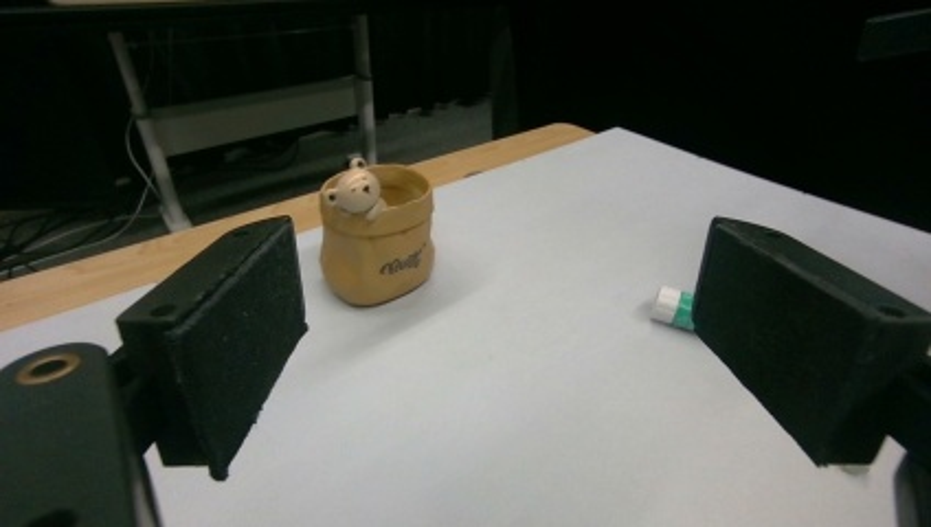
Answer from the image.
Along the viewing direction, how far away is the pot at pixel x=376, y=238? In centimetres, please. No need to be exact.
Around 32 centimetres.

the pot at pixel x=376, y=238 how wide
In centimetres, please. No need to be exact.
My estimate is 7 centimetres.

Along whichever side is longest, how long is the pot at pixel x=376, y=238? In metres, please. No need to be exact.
Around 0.10 metres long.

